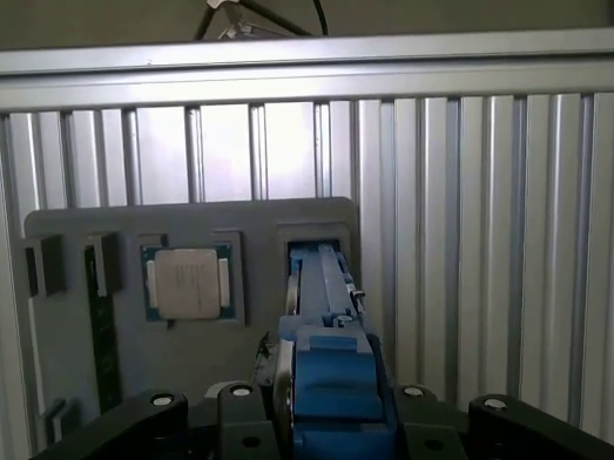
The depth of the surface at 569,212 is 29.5 cm.
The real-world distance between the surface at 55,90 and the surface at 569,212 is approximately 32.6 cm.
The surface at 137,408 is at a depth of 10.3 cm.
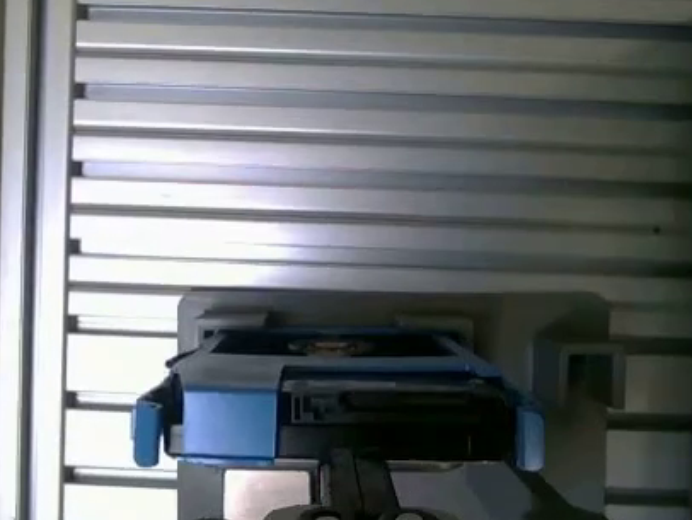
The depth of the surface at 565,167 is 34.7 cm.
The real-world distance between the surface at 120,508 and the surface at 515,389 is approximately 23.2 cm.
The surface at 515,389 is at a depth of 20.3 cm.
